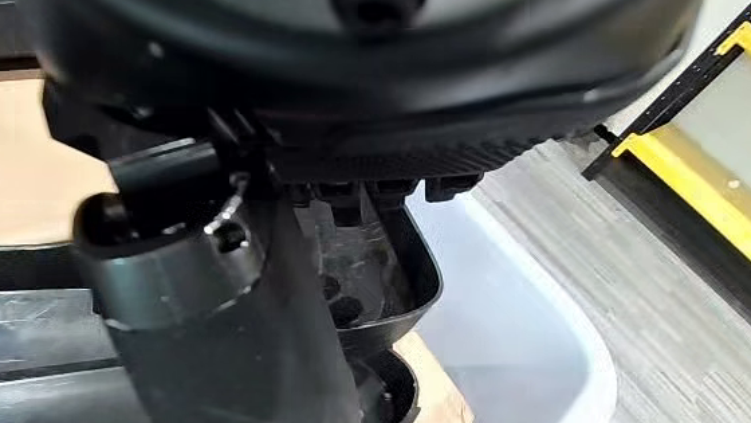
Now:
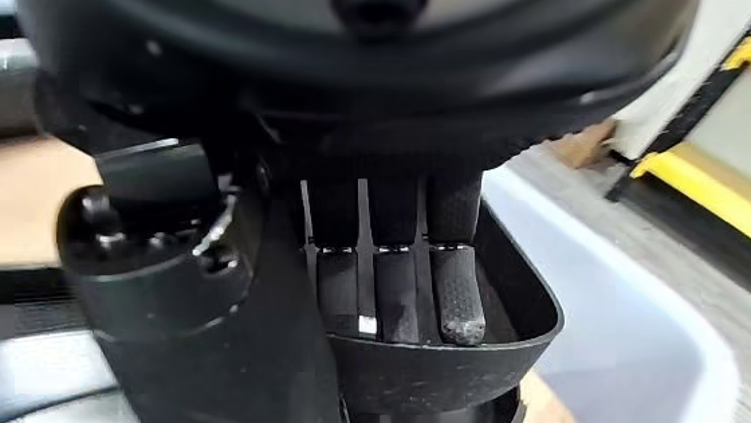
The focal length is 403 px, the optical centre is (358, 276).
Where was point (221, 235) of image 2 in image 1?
moved
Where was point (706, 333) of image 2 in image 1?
[597, 346]
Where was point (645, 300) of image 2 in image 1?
[548, 307]
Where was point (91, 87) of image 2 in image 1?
on the gripper
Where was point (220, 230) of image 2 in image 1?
moved
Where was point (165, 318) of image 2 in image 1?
on the gripper
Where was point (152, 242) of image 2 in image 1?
on the gripper
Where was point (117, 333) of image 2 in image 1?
on the gripper
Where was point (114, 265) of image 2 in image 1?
on the gripper
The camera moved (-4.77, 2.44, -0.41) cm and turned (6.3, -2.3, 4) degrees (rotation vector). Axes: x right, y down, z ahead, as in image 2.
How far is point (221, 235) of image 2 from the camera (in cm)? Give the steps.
Same point in image 1: it moved, so can't triangulate
Estimated depth ≈ 5.5 cm
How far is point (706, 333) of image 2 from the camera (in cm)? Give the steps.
Same point in image 1: (597, 346)
Lens distortion: small
With the camera's turn undone = (597, 346) rotated by (-6.3, 2.3, -4) degrees = (632, 377)
Disparity in x = 632 - 706 = -74 px
Pixels from centre = 632 - 358 = 274 px
Depth = (focal length × move right - pixels from centre × move ahead) / disparity = (403 × (-4.77) - 274 × (-0.41)) / (-74) = (-1922.31 - (-112.34)) / (-74) = -1809.97 / (-74) = 24.5 cm
